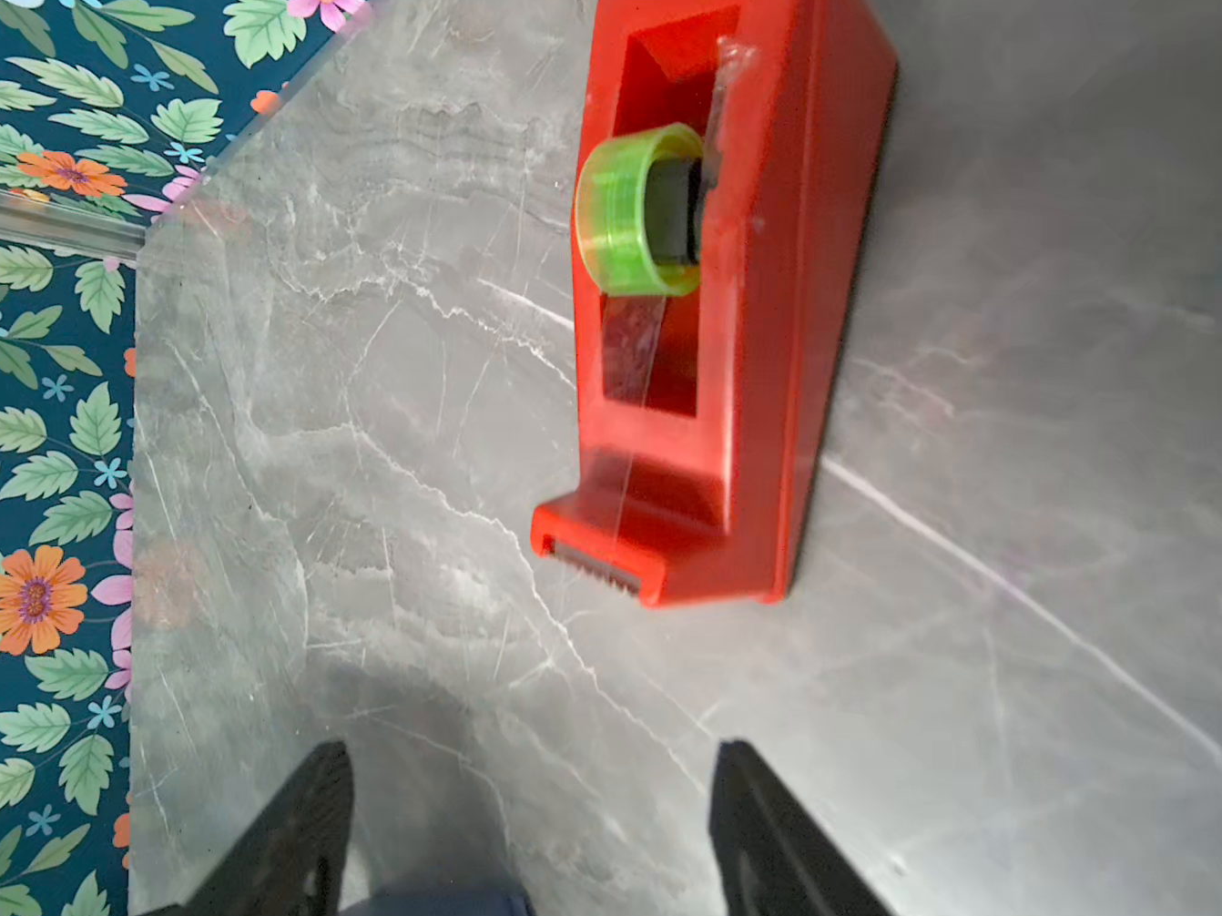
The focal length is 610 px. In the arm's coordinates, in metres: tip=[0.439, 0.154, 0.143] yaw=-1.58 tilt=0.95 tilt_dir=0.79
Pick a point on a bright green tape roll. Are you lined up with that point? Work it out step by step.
Bright green tape roll: at (623, 265)
Where the gripper would land if it went straight down: (815, 645)
Gap right in the picture ≈ -0.012 m
Gap up in the picture ≈ 0.093 m
Picture right, in the arm's axes = (cos(yaw), sin(yaw)) = (cos(-1.58), sin(-1.58)) = (-0.009, -1.000)
Picture up, in the arm's axes = (-sin(yaw), cos(yaw)) = (1.000, -0.009)
Move = gap right × picture right + gap up × picture up = -0.012 × (-0.009, -1.000) + 0.093 × (1.000, -0.009) = (0.093, 0.011) m
Target = tip + move = (0.439, 0.154) + (0.093, 0.011) = (0.532, 0.165) m
Distance to move = √(0.093² + 0.011²) = 0.094 m
Lined up (within 0.02 m)? 0.094 ≥ 0.02, so no
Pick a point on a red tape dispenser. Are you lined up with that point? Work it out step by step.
Red tape dispenser: at (744, 67)
Where the gripper would land if it went straight down: (815, 645)
Gap right in the picture ≈ 0.020 m (as if seen from straight overhead; perspective puts the point's pixel left of the landing spot)
Gap up in the picture ≈ 0.126 m
Picture right, in the arm's axes = (cos(yaw), sin(yaw)) = (cos(-1.58), sin(-1.58)) = (-0.009, -1.000)
Picture up, in the arm's axes = (-sin(yaw), cos(yaw)) = (1.000, -0.009)
Move = gap right × picture right + gap up × picture up = 0.020 × (-0.009, -1.000) + 0.126 × (1.000, -0.009) = (0.126, -0.021) m
Target = tip + move = (0.439, 0.154) + (0.126, -0.021) = (0.565, 0.133) m
Distance to move = √(0.126² + (-0.021)²) = 0.128 m
Lined up (within 0.02 m)? 0.128 ≥ 0.02, so no
